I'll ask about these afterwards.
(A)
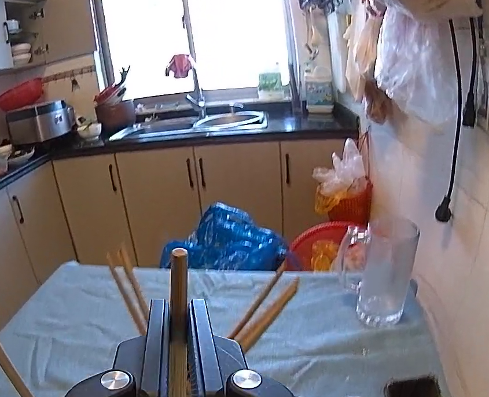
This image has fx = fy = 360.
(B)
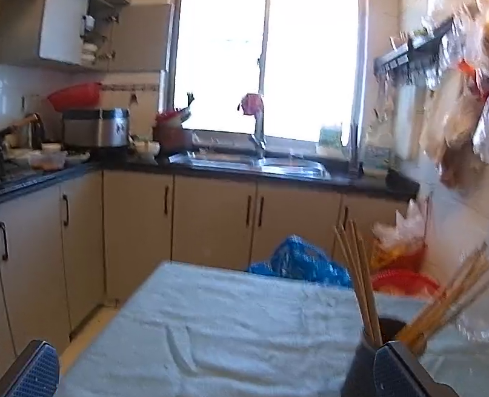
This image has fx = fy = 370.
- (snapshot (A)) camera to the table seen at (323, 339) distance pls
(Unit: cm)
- 49 centimeters.
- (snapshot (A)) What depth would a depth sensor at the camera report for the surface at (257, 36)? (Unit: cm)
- 188 centimeters.
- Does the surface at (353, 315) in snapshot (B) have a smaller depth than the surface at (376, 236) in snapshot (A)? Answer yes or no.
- No.
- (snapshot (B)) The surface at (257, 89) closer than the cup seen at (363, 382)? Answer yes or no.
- No.
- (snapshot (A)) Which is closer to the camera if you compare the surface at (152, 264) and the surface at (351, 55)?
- The surface at (351, 55).
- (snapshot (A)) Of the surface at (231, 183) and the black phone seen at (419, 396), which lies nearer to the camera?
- The black phone seen at (419, 396).
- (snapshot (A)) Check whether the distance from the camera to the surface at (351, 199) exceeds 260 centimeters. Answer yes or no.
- No.
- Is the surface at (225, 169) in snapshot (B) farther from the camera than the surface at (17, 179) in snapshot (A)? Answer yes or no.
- Yes.
